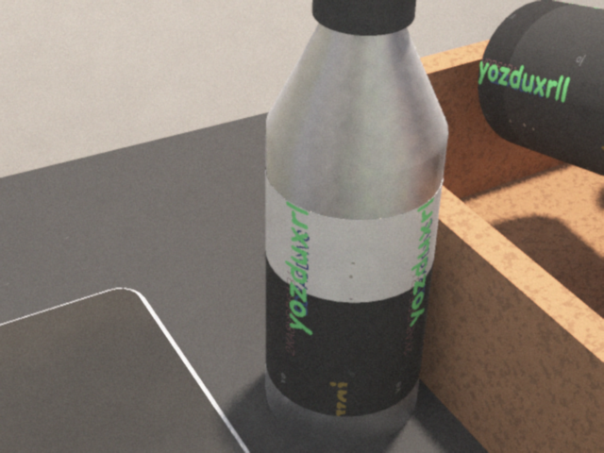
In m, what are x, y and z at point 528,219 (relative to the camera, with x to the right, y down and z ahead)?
(0.103, -0.003, 0.487)

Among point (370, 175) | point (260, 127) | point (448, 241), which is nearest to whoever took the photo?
point (370, 175)

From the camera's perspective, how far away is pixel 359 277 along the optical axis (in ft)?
1.094

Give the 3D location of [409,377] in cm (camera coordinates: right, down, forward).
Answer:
(3.7, 5.2, 37.3)

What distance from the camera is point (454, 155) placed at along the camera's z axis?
1.581 feet

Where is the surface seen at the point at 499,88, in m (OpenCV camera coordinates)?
(0.077, -0.054, 0.415)

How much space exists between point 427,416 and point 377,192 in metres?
0.112

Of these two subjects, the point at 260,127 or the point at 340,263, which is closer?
the point at 340,263

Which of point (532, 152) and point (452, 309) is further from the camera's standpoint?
point (532, 152)

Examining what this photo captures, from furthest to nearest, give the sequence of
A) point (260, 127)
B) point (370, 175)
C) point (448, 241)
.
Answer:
point (260, 127), point (448, 241), point (370, 175)

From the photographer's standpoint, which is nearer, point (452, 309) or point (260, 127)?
point (452, 309)

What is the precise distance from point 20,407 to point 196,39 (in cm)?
61.3

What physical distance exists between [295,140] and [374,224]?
35 millimetres

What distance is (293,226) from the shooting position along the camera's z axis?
0.331m

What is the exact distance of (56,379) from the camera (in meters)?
0.391

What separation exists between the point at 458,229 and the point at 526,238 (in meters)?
0.127

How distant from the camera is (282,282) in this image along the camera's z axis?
1.144 feet

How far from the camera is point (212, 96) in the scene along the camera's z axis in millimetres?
990

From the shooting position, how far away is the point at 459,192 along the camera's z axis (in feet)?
1.630

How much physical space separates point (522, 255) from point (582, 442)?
0.202ft

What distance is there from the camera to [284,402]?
37.9 cm

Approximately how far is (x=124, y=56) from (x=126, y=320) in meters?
0.544

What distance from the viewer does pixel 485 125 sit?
0.482 metres
